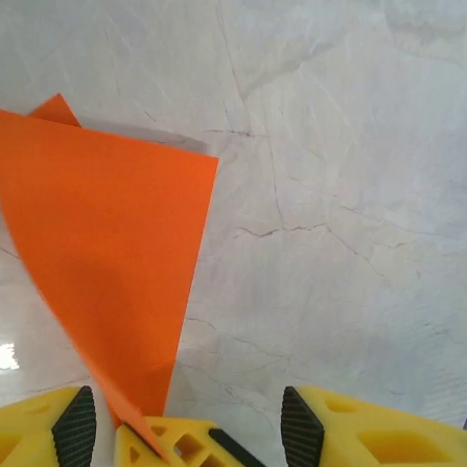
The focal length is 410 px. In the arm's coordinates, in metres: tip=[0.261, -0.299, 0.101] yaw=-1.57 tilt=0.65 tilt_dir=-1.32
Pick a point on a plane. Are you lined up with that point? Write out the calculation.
Plane: pixel (101, 240)
Spot straight below the gripper: (55, 292)
Gap right in the picture ≈ 0.019 m
Gap up in the picture ≈ 0.018 m
Picture right, in the arm's axes = (cos(yaw), sin(yaw)) = (cos(-1.57), sin(-1.57)) = (0.001, -1.000)
Picture up, in the arm's axes = (-sin(yaw), cos(yaw)) = (1.000, 0.001)
Move = gap right · picture right + gap up · picture up = 0.019 · (0.001, -1.000) + 0.018 · (1.000, 0.001) = (0.018, -0.019) m
Target = tip + move = (0.261, -0.299) + (0.018, -0.019) = (0.279, -0.318) m
Distance to move = √(0.018² + (-0.019)²) = 0.026 m
Lined up (within 0.02 m)? 0.026 ≥ 0.02, so no
